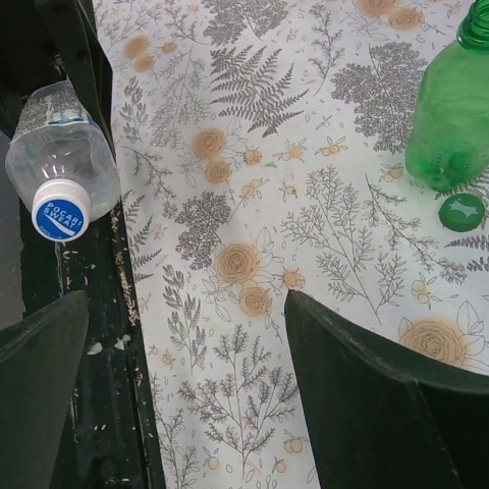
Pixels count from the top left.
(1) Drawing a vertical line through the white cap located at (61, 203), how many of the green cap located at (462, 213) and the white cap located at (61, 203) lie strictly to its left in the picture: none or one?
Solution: None
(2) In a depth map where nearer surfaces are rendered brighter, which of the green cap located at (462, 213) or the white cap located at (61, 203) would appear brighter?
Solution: The white cap
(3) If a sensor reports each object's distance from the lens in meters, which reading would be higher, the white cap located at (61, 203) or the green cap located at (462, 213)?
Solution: The green cap
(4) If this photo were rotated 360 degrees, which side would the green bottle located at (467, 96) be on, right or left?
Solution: Right
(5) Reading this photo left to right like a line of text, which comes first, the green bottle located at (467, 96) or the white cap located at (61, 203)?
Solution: The white cap
